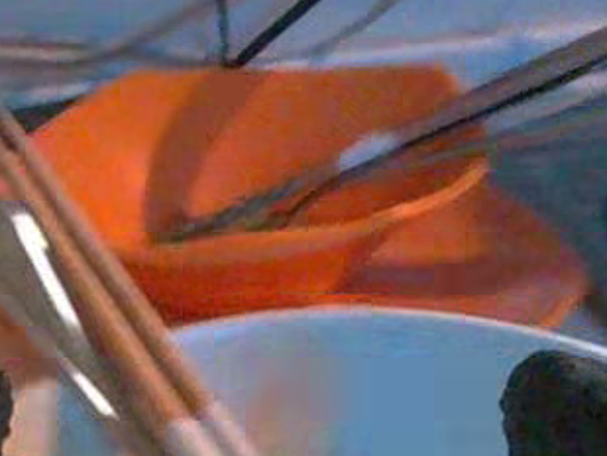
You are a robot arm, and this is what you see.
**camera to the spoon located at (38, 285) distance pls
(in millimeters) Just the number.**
163

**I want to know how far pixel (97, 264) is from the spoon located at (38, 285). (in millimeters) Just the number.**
14

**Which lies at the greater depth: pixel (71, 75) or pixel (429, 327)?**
pixel (71, 75)

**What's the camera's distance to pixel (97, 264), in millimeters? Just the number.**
164

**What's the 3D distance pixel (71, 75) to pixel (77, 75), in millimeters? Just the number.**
3

